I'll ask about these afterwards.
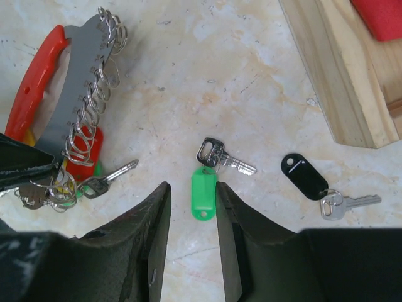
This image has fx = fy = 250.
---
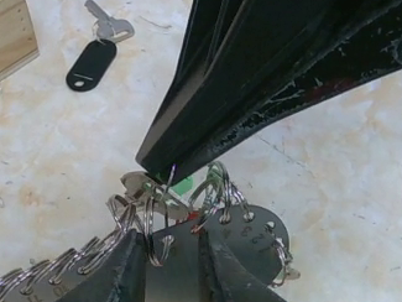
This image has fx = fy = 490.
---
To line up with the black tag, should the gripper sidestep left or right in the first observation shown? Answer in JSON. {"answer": "right"}
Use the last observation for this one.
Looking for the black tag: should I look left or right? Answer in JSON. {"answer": "left"}
